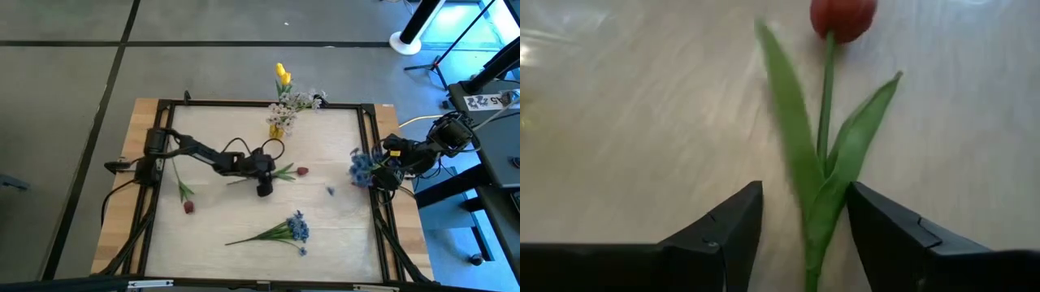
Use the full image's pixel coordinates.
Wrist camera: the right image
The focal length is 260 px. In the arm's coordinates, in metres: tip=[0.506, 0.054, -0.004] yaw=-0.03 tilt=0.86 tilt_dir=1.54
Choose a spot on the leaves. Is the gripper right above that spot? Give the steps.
Leaves: pixel (821, 229)
Going straight down, the gripper lands at: (806, 194)
Error right in the picture ≈ 0.005 m
Error up in the picture ≈ -0.015 m
Picture right, in the arm's axes = (cos(yaw), sin(yaw)) = (cos(-0.03), sin(-0.03)) = (1.000, -0.030)
Picture up, in the arm's axes = (-sin(yaw), cos(yaw)) = (0.030, 1.000)
Move = error right · picture right + error up · picture up = 0.005 · (1.000, -0.030) + (-0.015) · (0.030, 1.000) = (0.005, -0.015) m
New position = tip + move = (0.506, 0.054) + (0.005, -0.015) = (0.511, 0.039) m
Distance to move = √(0.005² + (-0.015)²) = 0.016 m
Lined up (within 0.02 m)? 0.016 < 0.02, so yes
